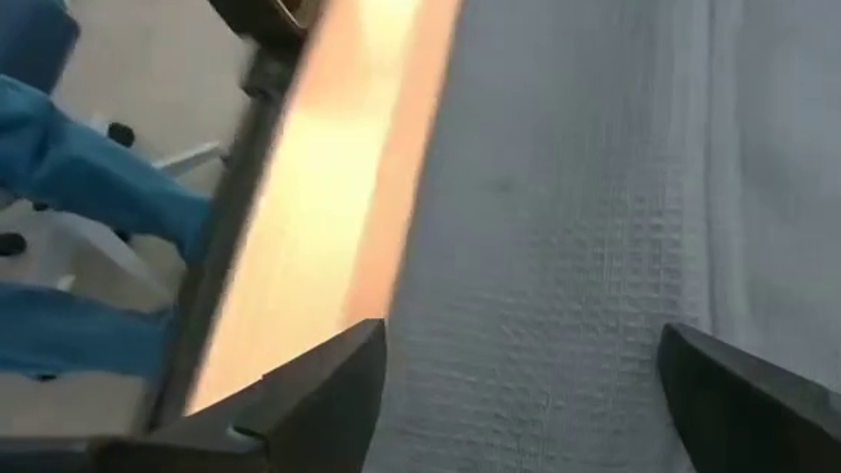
Please find the distance between the towel near <572, 251> and the gripper's fingertips. Give it in inches. Roughly is fine.
=> 1 inch
